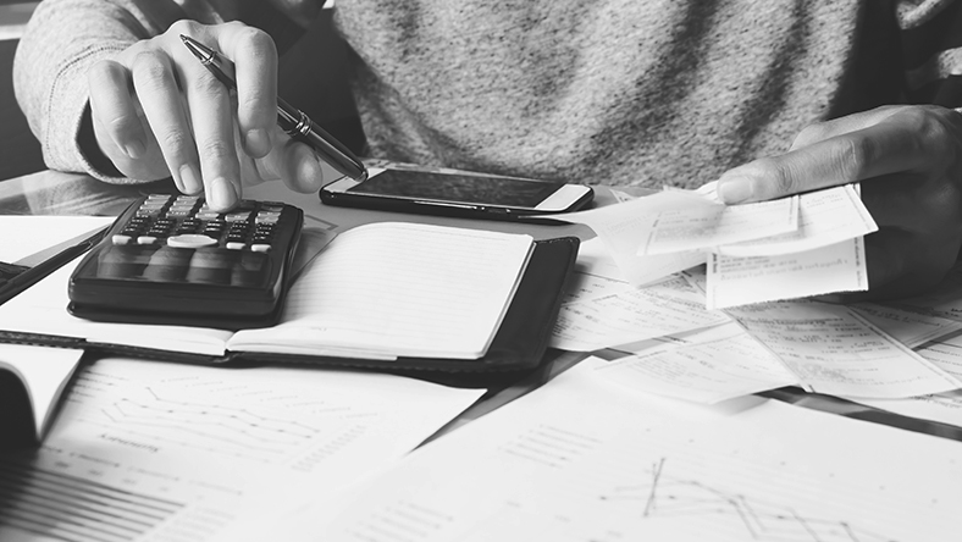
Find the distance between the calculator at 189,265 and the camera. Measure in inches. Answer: I'd estimate 18.9 in.
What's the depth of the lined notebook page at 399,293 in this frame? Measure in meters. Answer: 0.488 m, roughly.
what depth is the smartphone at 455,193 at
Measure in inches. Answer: Around 26.0 in.
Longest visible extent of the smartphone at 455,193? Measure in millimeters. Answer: 154 mm or so.
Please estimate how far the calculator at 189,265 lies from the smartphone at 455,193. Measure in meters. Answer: About 0.214 m.
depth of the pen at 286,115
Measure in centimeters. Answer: It's 61.0 cm away.
